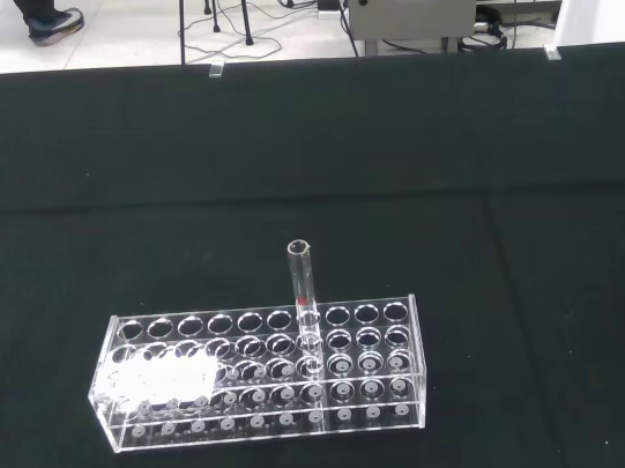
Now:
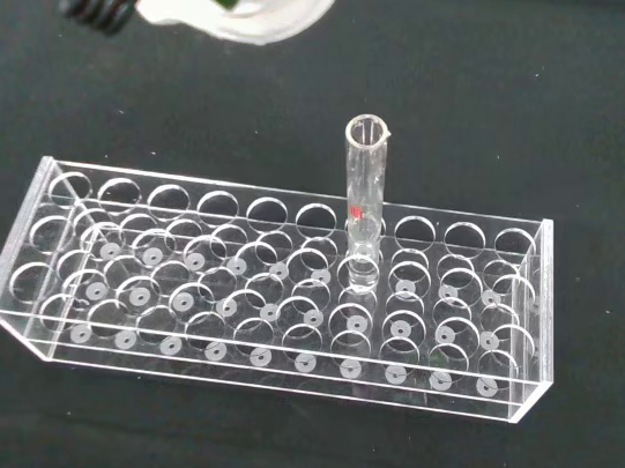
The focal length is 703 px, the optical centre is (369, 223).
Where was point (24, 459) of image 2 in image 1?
out of view
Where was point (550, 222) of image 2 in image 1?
[413, 295]
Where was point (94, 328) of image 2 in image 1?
[145, 427]
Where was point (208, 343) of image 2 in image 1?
[221, 420]
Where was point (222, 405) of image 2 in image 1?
[236, 454]
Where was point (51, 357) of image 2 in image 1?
[120, 449]
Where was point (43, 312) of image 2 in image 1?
[113, 418]
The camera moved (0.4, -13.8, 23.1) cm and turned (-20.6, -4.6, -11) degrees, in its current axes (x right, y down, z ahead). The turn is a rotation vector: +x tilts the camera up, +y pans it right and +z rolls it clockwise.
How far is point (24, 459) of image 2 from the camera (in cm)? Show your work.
Match in image 1: out of view, so can't triangulate
Depth by eye ≈ 34.7 cm
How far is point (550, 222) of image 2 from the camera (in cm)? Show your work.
Match in image 1: (413, 295)
Lens distortion: small
Corrected for the turn = (413, 295) rotated by (20.6, 4.6, 11) degrees = (482, 52)
Disparity in y = 52 - 222 = -170 px
Pixels from centre = 52 - 223 = -171 px
Depth = (focal length * move down - pixels from centre * move ahead) / disparity = (703 * (-13.8) - (-171) * 23.1) / (-170) = (-9701.4 - (-3950.1)) / (-170) = -5751.3 / (-170) = 33.8 cm
